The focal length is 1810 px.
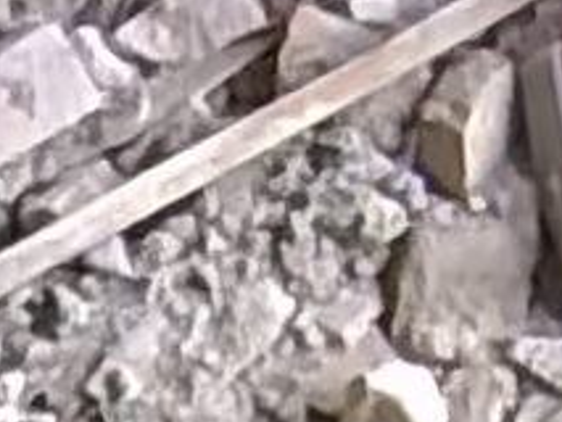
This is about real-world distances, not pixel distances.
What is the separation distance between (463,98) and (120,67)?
0.853ft

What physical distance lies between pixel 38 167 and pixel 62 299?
10.6 centimetres

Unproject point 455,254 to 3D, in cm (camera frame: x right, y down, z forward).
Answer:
(12.7, 3.2, 131.3)

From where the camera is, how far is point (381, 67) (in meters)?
1.31

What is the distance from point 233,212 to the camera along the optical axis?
131.7 cm

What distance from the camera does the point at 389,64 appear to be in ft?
4.31

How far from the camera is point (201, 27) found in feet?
4.47

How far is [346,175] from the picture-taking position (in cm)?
132.0

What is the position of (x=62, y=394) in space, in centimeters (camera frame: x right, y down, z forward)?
(-15.2, 12.7, 127.6)

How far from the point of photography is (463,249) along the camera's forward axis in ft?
4.31

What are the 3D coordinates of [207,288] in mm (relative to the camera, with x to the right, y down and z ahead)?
(-53, 56, 1305)

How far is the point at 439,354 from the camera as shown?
50.84 inches

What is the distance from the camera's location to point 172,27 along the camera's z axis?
1.36 metres

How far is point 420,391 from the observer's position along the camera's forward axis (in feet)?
4.05
